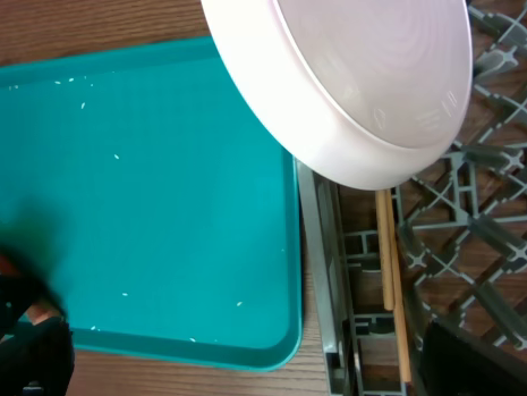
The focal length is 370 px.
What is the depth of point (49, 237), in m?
0.408
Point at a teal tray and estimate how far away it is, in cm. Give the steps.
Location: (117, 170)
Opposite edges: (98, 54), (144, 355)
Apparent size = √((144 − 98)² + (355 − 54)²) = 304 px
Physical size ≈ 30.4 cm
Depth = focal length × physical size / apparent size = 370 × 30.4 / 304 = 37.0 cm
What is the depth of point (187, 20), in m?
0.323
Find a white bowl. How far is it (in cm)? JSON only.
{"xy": [348, 68], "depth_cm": 14.9}
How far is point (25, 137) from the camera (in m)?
0.393
